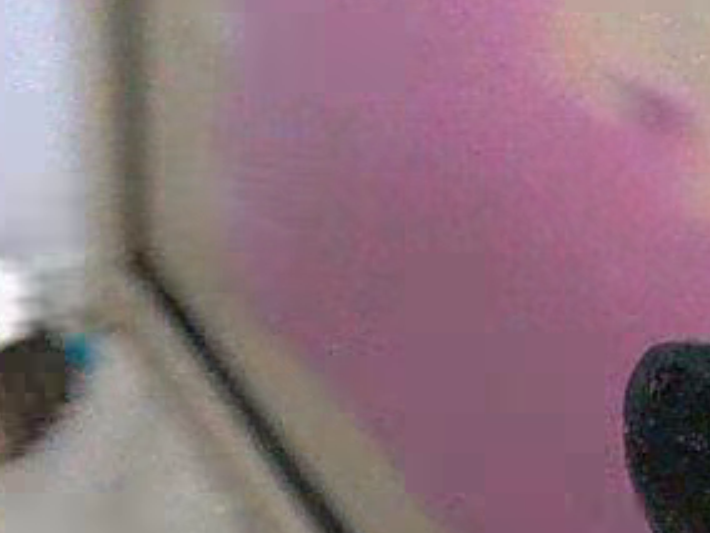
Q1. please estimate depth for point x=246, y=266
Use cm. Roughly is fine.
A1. 91 cm

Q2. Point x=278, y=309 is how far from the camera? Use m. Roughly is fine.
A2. 0.87 m

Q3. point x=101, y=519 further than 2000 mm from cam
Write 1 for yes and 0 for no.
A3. 0

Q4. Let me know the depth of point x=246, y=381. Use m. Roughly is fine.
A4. 0.97 m

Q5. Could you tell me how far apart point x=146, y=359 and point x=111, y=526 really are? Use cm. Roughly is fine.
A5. 23 cm

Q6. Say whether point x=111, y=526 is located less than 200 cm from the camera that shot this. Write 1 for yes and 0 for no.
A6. 1

